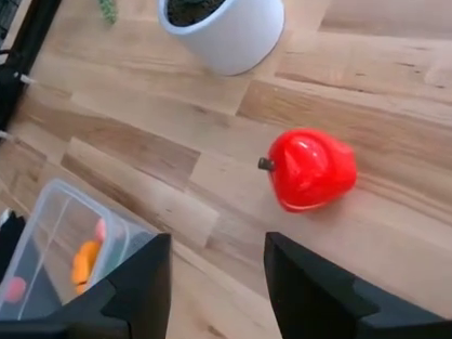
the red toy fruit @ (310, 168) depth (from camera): 23 centimetres.
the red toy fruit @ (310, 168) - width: 6 centimetres.
